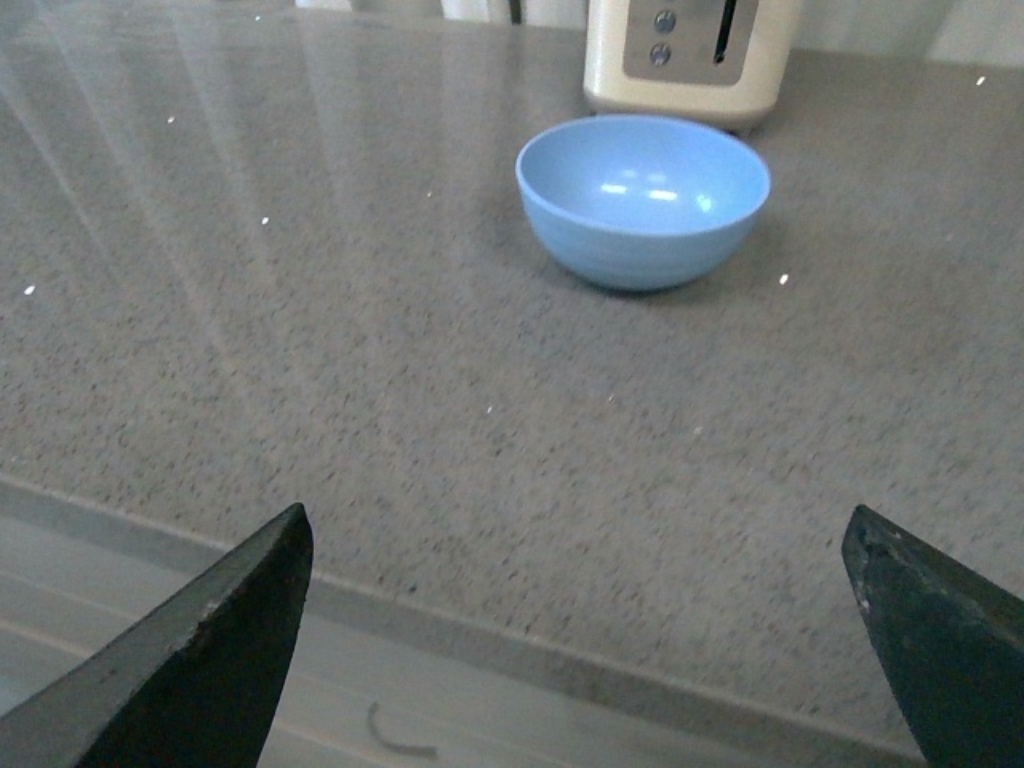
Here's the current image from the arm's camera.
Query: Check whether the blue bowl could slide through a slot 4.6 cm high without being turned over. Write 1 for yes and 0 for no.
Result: 0
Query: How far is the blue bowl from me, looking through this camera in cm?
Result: 39.6 cm
